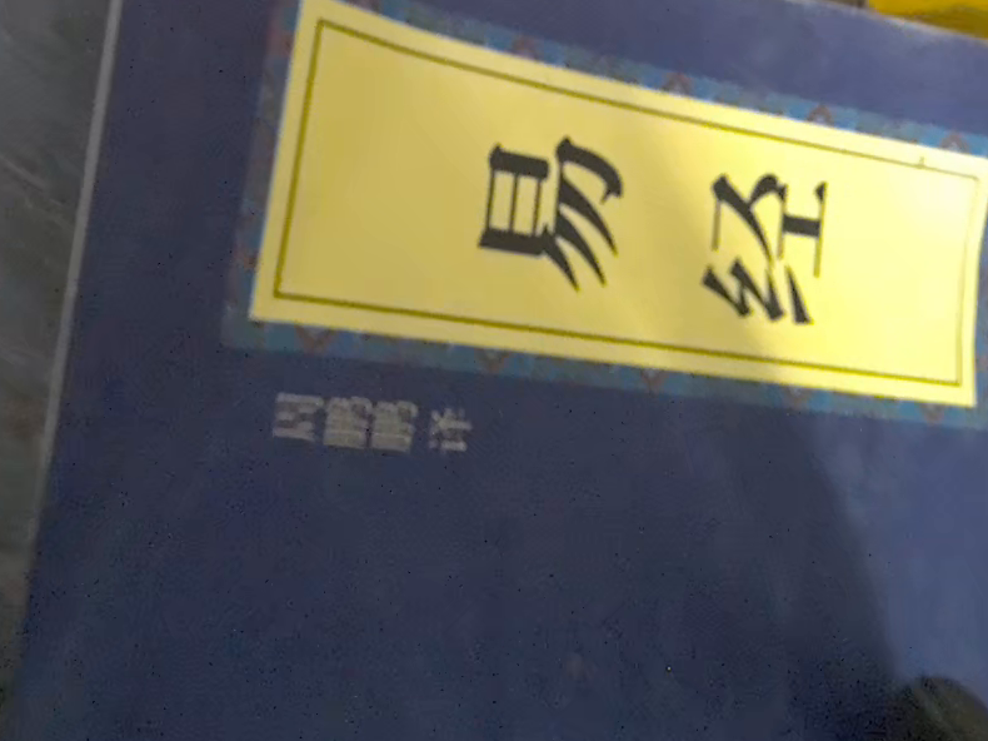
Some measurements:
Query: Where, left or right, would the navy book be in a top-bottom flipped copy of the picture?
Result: right
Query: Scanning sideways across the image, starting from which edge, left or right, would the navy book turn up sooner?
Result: right
